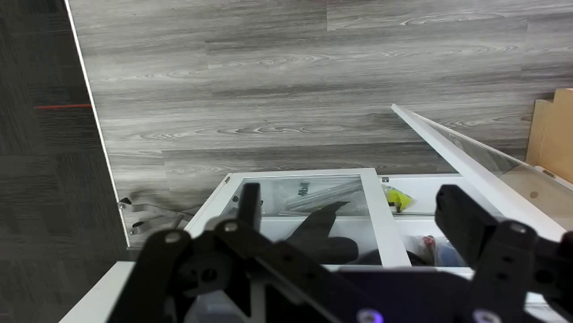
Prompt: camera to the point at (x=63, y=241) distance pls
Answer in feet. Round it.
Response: Roughly 6 ft.

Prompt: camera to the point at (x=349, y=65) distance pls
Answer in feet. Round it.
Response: Roughly 4 ft.

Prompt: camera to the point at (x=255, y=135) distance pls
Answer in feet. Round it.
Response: Roughly 5 ft.

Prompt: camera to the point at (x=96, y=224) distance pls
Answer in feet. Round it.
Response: Roughly 6 ft.

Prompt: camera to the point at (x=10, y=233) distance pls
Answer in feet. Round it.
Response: Roughly 6 ft.

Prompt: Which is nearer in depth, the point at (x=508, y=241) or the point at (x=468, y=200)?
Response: The point at (x=508, y=241) is nearer.

